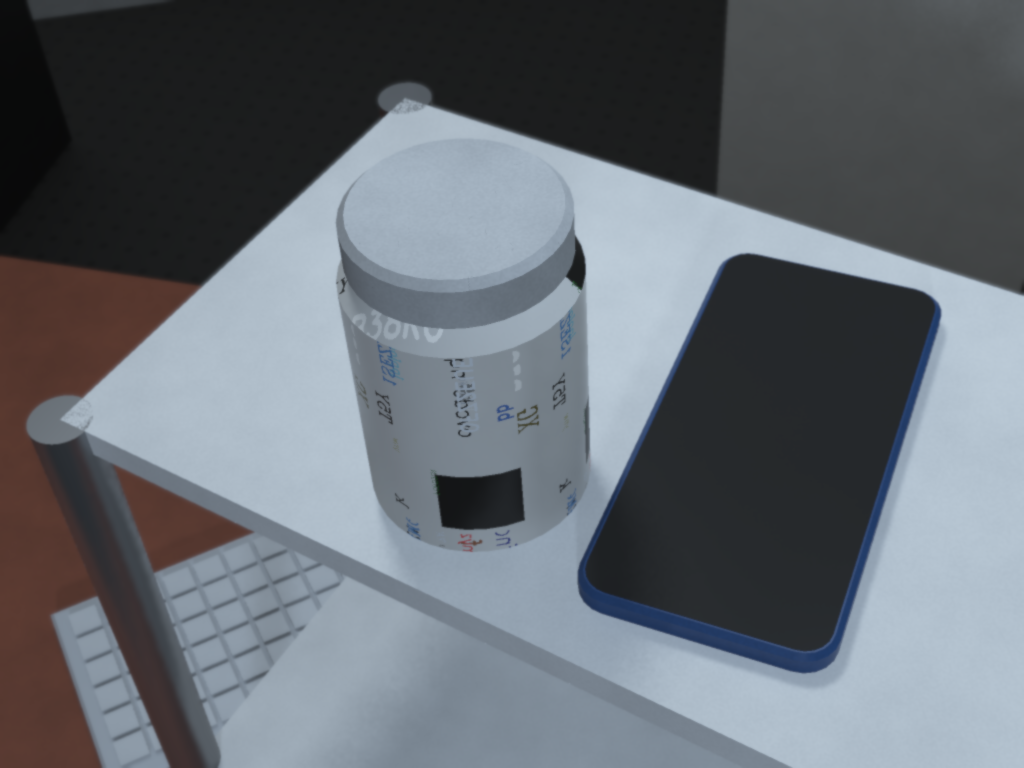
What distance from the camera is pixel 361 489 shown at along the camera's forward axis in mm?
416

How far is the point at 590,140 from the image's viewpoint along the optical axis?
253.6cm

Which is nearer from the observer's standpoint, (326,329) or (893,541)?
(893,541)

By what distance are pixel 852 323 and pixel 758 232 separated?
5.7 cm

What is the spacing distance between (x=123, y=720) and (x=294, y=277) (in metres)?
0.42

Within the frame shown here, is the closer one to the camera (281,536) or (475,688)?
(281,536)

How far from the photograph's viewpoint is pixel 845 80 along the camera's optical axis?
6.671 ft

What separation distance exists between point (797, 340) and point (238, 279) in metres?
0.18

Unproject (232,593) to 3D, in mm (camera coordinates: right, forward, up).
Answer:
(-164, 872, -123)

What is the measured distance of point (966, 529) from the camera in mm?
395

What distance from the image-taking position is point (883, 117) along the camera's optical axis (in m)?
2.06

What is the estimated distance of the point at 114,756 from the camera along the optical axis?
804 millimetres

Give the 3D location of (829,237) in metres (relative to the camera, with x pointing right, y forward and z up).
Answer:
(0.102, 0.480, 0.047)

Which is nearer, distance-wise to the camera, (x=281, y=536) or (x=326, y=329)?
(x=281, y=536)

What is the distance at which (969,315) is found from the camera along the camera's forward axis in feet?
1.48

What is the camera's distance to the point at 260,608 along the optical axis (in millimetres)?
863

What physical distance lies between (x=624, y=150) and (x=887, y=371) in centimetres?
212.3
